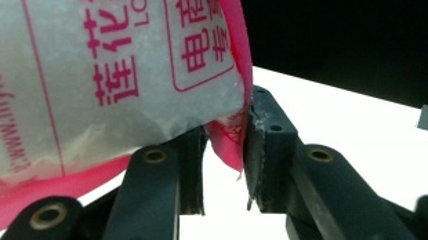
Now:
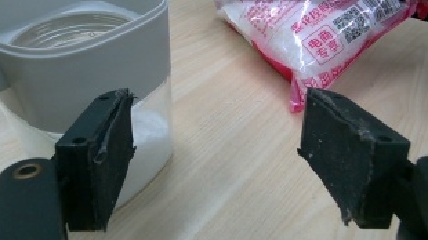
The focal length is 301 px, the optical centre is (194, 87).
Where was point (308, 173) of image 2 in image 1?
out of view
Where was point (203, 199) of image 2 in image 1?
out of view
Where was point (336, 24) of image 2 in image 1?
hidden
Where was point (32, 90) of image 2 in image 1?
out of view
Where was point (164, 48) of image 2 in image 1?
out of view
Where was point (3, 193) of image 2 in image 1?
on the gripper
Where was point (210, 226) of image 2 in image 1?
out of view
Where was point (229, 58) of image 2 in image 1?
hidden
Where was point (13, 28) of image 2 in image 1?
out of view
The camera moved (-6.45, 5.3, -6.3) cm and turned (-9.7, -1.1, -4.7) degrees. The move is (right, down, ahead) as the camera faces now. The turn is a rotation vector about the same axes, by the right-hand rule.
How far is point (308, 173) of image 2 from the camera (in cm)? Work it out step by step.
Same point in image 1: out of view, so can't triangulate
Depth by eye ≈ 18.4 cm
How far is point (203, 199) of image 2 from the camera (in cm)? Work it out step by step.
Same point in image 1: out of view, so can't triangulate
Depth by eye ≈ 16.8 cm
